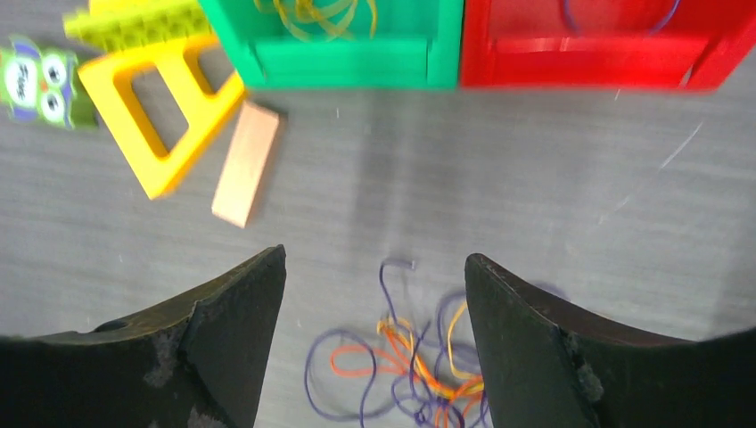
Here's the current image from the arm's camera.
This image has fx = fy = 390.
To close the horizontal gap between the owl block at <43, 94> and the gripper by moving only the owl block at <43, 94>, should it be shifted left or right?
Answer:
Right
If the gripper must move toward the owl block at <43, 94>, should it shift left or right in this view?
Answer:
Left
